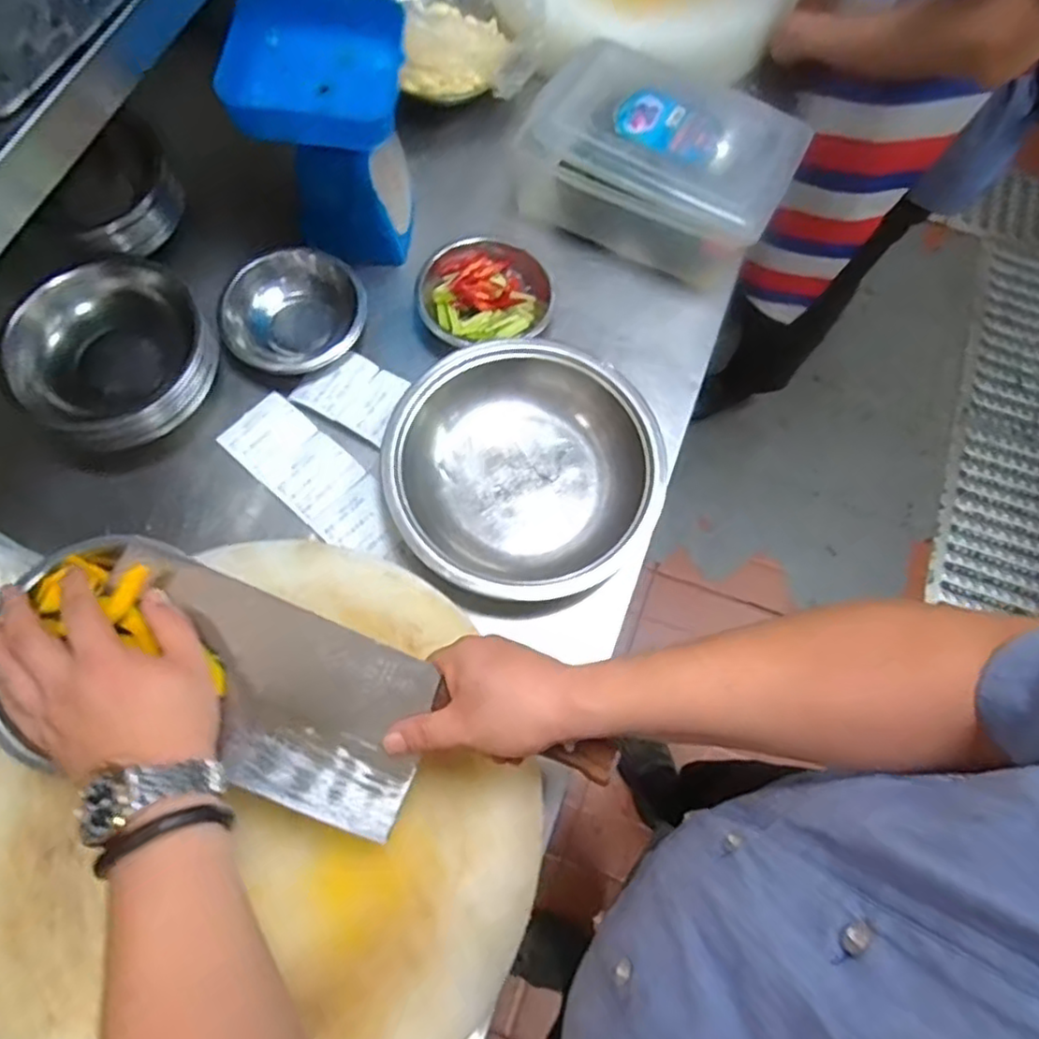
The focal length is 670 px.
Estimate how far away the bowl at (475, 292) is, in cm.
73.8
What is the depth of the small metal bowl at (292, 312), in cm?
70.7
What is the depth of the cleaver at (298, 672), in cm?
43.5
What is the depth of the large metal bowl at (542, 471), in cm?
66.4
